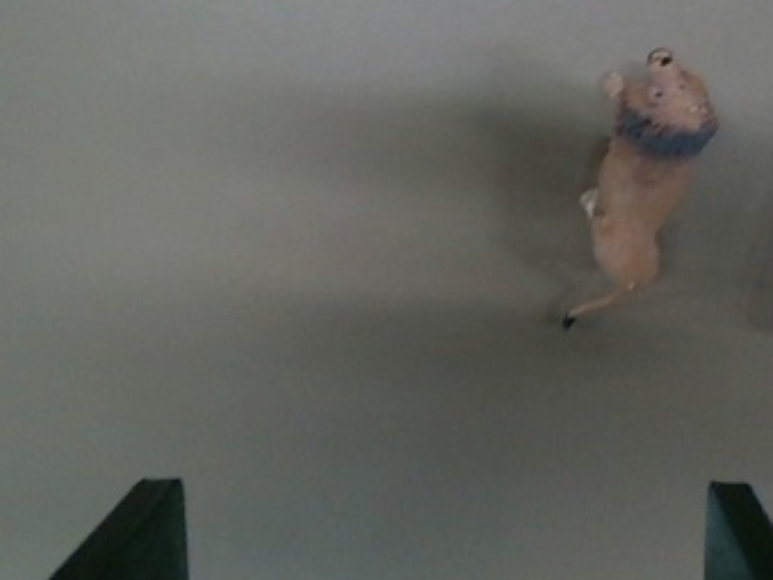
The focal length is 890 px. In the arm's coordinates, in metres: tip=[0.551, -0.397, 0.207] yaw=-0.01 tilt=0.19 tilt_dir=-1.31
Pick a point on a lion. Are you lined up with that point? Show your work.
Lion: pixel (639, 183)
Where the gripper would land: (451, 178)
Error right in the picture: about 0.069 m
Error up in the picture: about 0.010 m
Picture right, in the arm's axes = (cos(yaw), sin(yaw)) = (cos(-0.01), sin(-0.01)) = (1.000, -0.010)
Picture up, in the arm's axes = (-sin(yaw), cos(yaw)) = (0.010, 1.000)
Move = error right * picture right + error up * picture up = 0.069 * (1.000, -0.010) + 0.010 * (0.010, 1.000) = (0.069, 0.009) m
Goal = tip + move = (0.551, -0.397) + (0.069, 0.009) = (0.620, -0.388) m
Distance to move = sqrt(0.069^2 + 0.009^2) = 0.070 m
Lined up (within 0.02 m)? 0.070 >= 0.02, so no
